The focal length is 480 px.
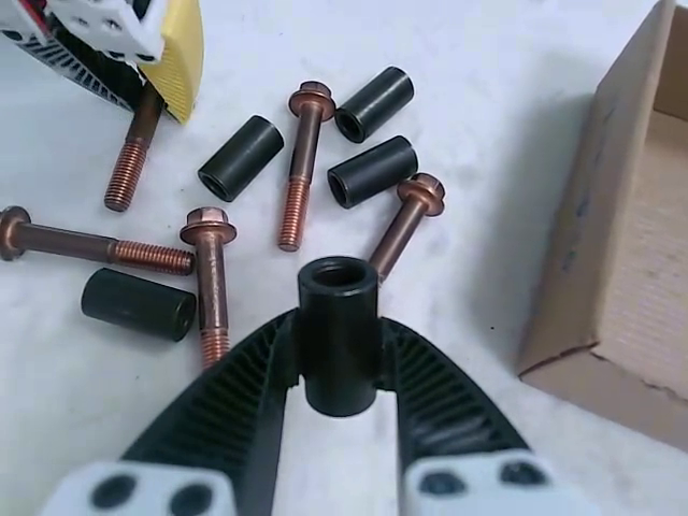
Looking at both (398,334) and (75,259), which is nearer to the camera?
(398,334)

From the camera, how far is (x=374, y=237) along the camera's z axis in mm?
201

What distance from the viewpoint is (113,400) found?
0.17 m

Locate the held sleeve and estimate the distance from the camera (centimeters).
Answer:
(339, 302), 11.4 centimeters

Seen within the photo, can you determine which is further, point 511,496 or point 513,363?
point 513,363

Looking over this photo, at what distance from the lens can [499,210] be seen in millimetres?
213

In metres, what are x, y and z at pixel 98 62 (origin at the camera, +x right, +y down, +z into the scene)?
(-0.095, -0.073, 0.182)

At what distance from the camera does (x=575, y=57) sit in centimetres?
25.7

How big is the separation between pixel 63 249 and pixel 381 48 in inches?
6.84

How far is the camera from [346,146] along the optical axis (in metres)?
0.22

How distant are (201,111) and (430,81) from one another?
111 millimetres

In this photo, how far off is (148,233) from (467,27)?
0.19 meters

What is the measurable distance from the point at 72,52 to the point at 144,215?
6.3 centimetres

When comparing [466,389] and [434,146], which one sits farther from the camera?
[434,146]

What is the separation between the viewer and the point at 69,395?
6.58 inches

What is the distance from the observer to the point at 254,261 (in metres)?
0.19

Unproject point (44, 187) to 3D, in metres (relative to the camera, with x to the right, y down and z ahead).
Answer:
(-0.126, -0.029, 0.199)

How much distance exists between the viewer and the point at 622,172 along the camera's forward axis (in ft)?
0.50
